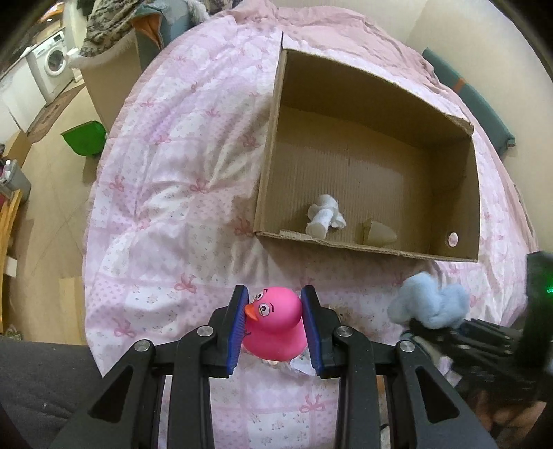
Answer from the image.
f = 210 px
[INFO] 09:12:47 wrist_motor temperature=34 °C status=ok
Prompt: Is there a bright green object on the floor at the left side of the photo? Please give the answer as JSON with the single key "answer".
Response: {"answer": "yes"}

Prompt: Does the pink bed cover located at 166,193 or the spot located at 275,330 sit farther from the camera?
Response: I think the pink bed cover.

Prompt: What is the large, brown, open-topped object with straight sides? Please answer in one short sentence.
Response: It is a cardboard box.

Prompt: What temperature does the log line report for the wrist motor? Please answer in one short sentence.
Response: The reported wrist motor temperature is 34 °C.

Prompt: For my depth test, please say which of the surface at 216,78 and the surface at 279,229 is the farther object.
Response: I think the surface at 216,78.

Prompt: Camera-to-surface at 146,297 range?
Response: Close to 0.182 meters.

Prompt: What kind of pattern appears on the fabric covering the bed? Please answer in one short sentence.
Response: The fabric has a pink and white floral pattern.

